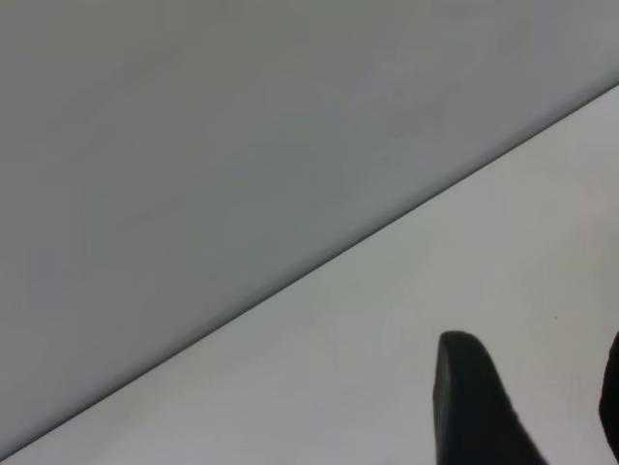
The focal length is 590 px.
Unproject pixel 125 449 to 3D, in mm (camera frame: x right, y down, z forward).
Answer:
(-153, 168, 479)

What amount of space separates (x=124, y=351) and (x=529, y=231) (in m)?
0.352

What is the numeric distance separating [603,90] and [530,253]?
196 mm

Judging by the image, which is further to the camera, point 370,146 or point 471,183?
point 471,183

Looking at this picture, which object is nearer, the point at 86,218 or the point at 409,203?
the point at 86,218

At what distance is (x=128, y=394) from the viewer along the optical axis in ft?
1.662

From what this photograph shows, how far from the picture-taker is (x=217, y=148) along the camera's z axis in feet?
1.312

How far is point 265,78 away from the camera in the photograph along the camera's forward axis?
38.0cm

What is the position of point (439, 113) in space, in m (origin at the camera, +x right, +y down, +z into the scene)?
(0.100, -0.102, 0.480)

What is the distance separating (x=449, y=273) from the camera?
1.608 feet

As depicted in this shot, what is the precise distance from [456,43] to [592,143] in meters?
0.174

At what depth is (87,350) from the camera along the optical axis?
18.83 inches

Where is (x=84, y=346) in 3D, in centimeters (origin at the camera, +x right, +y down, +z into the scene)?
(-18.4, 8.5, 47.4)

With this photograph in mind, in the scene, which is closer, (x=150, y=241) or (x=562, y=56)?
(x=150, y=241)

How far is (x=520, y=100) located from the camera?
51.8 centimetres

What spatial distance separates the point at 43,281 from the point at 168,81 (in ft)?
0.551

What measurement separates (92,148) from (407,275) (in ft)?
0.878

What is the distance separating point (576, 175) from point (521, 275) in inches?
4.25

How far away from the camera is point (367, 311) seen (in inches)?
19.31

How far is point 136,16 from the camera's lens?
12.47 inches

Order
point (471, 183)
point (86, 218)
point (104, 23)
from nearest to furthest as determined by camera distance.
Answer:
1. point (104, 23)
2. point (86, 218)
3. point (471, 183)

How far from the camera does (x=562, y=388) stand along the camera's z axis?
42.5cm

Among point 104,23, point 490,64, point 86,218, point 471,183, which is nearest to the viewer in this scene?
point 104,23
